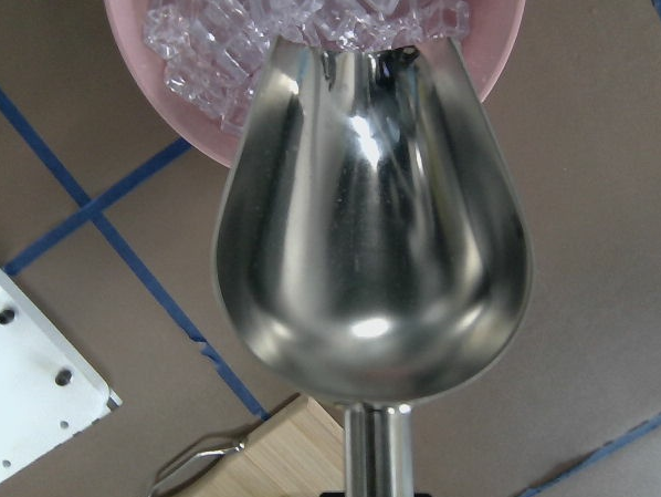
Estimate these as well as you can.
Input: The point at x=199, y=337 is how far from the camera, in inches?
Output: 15.3
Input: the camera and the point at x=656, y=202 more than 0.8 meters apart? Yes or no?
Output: No.
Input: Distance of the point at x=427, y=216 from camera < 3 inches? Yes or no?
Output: No.
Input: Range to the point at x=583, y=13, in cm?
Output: 33.4
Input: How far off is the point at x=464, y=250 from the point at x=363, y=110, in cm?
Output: 4.4
